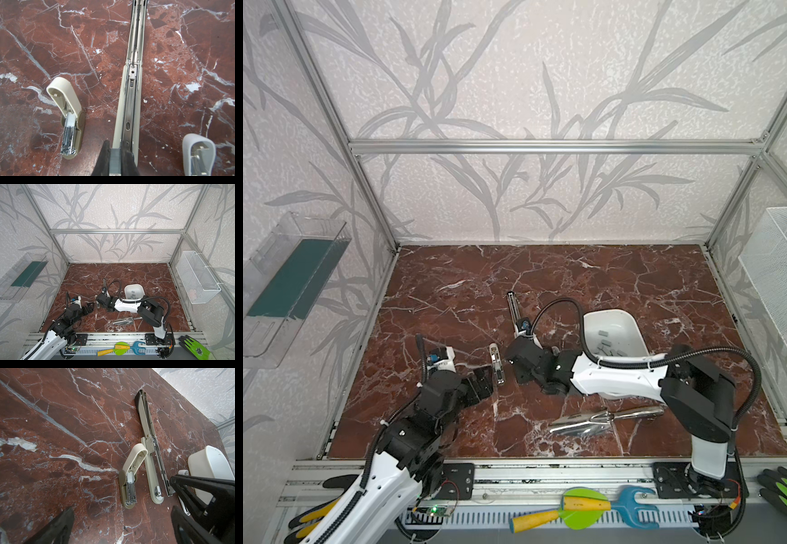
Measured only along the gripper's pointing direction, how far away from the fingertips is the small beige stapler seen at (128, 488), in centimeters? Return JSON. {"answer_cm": 7.2}
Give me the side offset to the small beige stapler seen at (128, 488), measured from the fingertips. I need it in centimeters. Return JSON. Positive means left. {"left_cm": -1.4}
